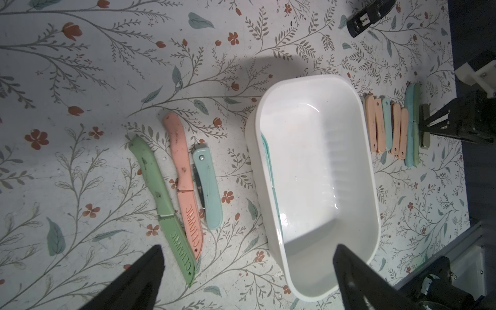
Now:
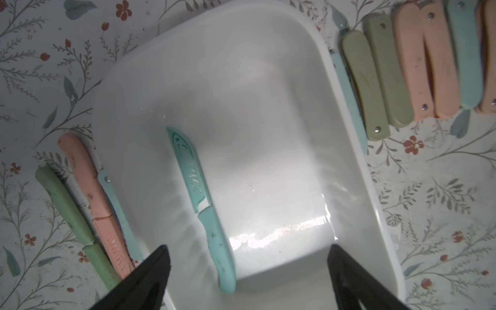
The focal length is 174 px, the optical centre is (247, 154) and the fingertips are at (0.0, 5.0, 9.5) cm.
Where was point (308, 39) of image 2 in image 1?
[356, 105]
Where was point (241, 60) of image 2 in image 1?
[302, 99]
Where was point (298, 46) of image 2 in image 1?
[345, 105]
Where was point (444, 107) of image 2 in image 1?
[380, 147]
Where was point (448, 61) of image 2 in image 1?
[382, 126]
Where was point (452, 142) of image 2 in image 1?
[381, 166]
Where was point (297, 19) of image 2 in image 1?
[355, 94]
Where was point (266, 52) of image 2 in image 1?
[319, 98]
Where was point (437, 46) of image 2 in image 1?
[379, 118]
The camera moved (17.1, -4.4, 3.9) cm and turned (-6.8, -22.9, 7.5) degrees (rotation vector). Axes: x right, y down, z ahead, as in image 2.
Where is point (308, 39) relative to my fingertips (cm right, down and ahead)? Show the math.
In image 1: (356, 105)
Lens distortion: small
Corrected for the turn = (356, 105) rotated by (6.8, 22.9, -7.5) degrees = (493, 23)
Shift in x = 493 - 308 = 185 px
Pixels from centre = 493 - 247 = 246 px
Depth = (focal length * move right - pixels from centre * move ahead) / shift = (174 * 17.1 - 246 * 3.9) / 185 = (2975.4 - 959.4) / 185 = 2016 / 185 = 10.9 cm
Right of the camera: about 3.8 cm
Down from the camera: about -6.8 cm
Offset = (right, down, depth) - fingertips = (3.8, -6.8, 10.9) - (0.0, 5.0, 9.5) = (3.8, -11.8, 1.4) cm
Would the fingertips close on that exact spot? no
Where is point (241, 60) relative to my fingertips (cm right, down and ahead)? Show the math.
In image 1: (302, 99)
Lens distortion: small
Corrected for the turn = (302, 99) rotated by (6.8, 22.9, -7.5) degrees = (389, 43)
Shift in x = 389 - 241 = 148 px
Pixels from centre = 389 - 247 = 142 px
Depth = (focal length * move right - pixels from centre * move ahead) / shift = (174 * 17.1 - 142 * 3.9) / 148 = (2975.4 - 553.8) / 148 = 2421.6 / 148 = 16.4 cm
Right of the camera: about -0.6 cm
Down from the camera: about -8.3 cm
Offset = (right, down, depth) - fingertips = (-0.6, -8.3, 16.4) - (0.0, 5.0, 9.5) = (-0.6, -13.3, 6.9) cm
Would the fingertips close on that exact spot? no
